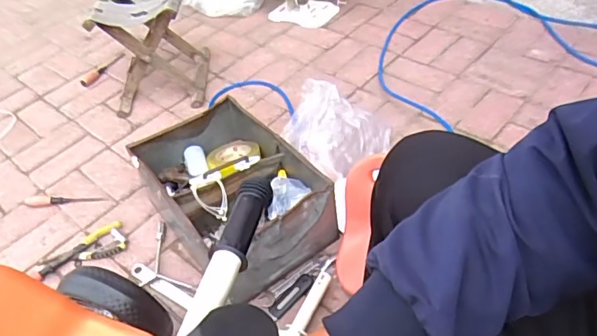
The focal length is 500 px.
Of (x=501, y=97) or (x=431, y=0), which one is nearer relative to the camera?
(x=501, y=97)

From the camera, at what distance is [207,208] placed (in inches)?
39.66

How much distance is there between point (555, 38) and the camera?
1.419 m

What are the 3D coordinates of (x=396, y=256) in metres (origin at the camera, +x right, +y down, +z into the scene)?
(0.075, 0.067, 0.380)

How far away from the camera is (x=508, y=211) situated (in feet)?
1.216

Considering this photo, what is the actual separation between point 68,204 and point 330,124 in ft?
2.132

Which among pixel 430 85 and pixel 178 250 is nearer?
pixel 178 250

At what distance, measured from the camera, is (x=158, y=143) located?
1130 millimetres

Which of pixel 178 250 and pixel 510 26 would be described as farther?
pixel 510 26

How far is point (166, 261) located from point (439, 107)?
0.775 m

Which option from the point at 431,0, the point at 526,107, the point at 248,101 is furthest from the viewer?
the point at 431,0

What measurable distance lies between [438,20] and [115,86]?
1.005 meters

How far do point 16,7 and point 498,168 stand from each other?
2037mm

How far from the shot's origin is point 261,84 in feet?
4.768

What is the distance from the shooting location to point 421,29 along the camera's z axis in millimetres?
1526

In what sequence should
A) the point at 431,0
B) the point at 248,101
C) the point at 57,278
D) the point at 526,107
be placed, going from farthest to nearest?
the point at 431,0
the point at 248,101
the point at 526,107
the point at 57,278

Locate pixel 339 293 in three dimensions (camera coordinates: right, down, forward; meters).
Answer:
(0.078, 0.241, 0.964)

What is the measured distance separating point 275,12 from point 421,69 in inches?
21.48

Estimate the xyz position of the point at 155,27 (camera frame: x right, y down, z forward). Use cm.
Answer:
(-37.4, -36.7, 130.7)

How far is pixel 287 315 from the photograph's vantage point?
3.087 feet

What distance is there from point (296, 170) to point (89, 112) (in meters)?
0.717

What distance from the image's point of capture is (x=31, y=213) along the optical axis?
46.25 inches

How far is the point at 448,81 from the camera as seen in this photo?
1.347 metres
